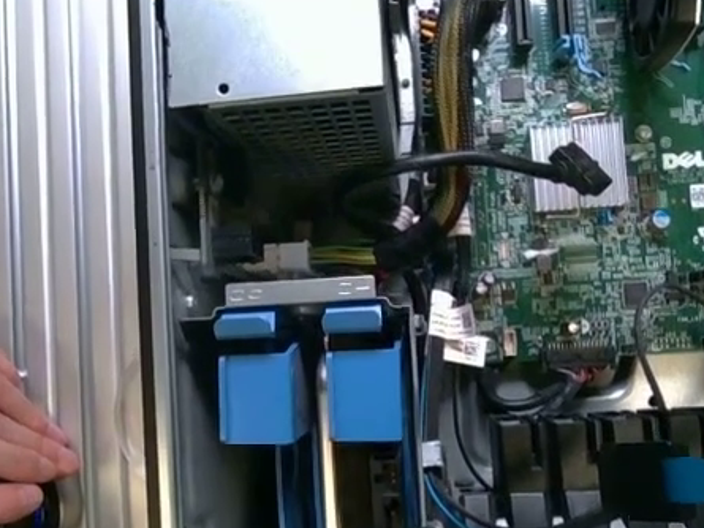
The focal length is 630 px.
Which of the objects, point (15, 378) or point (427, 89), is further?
point (15, 378)

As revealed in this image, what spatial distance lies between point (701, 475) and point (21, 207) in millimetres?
382

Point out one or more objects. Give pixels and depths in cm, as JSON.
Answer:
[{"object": "disk", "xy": [364, 372], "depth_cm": 18.0}, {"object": "ribbed silver metal panel", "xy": [3, 165], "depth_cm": 38.1}]

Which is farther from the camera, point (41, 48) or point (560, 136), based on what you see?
point (41, 48)

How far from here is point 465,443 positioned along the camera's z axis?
318 millimetres

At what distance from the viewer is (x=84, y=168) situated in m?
0.376

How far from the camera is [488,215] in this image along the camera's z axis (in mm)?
319

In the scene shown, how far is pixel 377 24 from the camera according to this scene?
18.1 cm

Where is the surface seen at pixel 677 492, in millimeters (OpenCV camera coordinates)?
(58, 40, 106)

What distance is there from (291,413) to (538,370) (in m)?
0.174

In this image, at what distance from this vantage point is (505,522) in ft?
0.732

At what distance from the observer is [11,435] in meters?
0.310

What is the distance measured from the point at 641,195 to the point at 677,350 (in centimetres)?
7.9

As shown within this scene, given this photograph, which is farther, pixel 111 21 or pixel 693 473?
pixel 111 21

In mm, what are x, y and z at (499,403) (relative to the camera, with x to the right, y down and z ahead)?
(71, 68, 297)

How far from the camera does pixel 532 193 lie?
0.317m

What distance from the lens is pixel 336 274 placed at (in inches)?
10.15

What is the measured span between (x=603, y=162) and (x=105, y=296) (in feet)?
0.925
